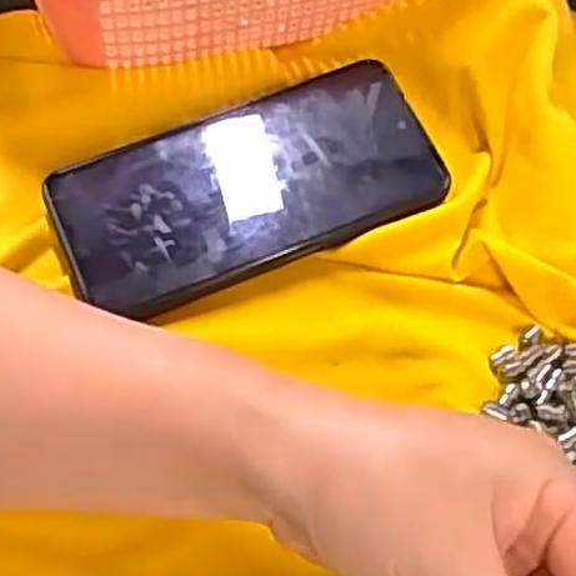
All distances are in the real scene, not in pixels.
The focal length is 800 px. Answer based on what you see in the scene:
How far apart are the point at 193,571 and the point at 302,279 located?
13.0 cm

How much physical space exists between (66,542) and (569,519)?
0.171 meters

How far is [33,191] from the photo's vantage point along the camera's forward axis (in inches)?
14.15

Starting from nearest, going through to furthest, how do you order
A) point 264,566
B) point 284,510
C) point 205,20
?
1. point 284,510
2. point 264,566
3. point 205,20

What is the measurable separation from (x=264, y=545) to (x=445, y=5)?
0.249 m

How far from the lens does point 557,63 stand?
357 mm

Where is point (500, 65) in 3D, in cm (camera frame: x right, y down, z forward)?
(9.1, -9.5, 36.3)

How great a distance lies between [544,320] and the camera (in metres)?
0.336

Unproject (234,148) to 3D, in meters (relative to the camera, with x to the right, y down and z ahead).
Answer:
(-0.032, -0.080, 0.474)

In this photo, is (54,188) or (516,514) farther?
(54,188)

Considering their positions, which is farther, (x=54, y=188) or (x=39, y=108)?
(x=39, y=108)

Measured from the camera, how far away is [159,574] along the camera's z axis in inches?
10.72

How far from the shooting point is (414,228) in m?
0.341

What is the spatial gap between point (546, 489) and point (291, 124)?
0.204 m

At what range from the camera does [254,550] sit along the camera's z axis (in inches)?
10.92

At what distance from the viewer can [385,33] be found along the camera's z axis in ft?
1.266

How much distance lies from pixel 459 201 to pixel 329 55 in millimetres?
108

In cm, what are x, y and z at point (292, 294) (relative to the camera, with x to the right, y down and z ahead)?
(0.2, 0.3, 33.9)

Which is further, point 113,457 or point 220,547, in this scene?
point 220,547

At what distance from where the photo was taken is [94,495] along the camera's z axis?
0.824 feet

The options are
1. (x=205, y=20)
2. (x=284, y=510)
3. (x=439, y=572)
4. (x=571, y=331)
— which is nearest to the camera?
(x=439, y=572)

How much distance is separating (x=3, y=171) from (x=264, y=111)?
4.75 inches

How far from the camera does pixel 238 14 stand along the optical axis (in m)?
0.372
